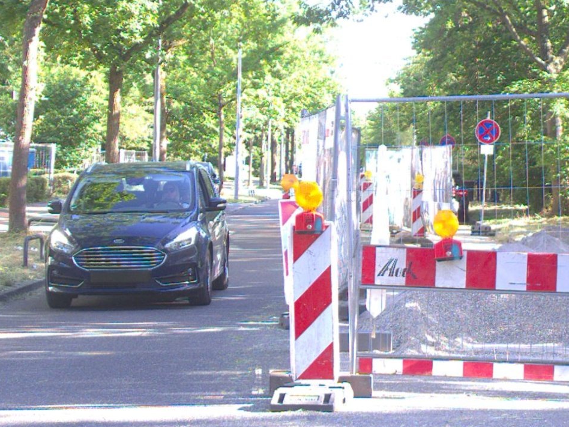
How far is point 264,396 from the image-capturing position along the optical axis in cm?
1398

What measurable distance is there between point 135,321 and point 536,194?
42.2 meters

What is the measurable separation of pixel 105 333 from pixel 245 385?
522 cm

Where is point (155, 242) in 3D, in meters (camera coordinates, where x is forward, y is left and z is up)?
(23.14, 1.45, -0.32)

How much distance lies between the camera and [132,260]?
76.0 ft

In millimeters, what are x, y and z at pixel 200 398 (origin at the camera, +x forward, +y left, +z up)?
(14034, 575, -1250)

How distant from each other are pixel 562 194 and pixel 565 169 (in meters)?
9.15

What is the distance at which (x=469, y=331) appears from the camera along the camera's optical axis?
59.8ft

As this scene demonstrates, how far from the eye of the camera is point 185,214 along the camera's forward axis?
2359cm

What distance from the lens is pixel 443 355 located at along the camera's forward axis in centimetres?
1666

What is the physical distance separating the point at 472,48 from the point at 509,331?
48.3 metres

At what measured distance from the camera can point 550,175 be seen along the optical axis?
201ft

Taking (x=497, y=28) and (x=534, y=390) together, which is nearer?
(x=534, y=390)

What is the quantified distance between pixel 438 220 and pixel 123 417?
29685 millimetres

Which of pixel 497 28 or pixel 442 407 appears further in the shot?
pixel 497 28

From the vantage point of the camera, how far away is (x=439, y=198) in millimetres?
42033

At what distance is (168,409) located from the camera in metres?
13.4

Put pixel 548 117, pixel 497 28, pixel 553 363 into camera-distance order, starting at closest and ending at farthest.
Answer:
pixel 553 363 < pixel 548 117 < pixel 497 28

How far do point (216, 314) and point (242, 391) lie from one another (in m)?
7.49

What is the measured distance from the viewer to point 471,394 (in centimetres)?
1396

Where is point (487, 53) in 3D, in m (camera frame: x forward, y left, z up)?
(65.35, -6.48, 5.08)

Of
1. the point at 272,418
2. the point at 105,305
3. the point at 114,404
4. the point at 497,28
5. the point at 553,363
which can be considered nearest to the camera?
the point at 272,418

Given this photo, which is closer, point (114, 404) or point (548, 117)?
point (114, 404)
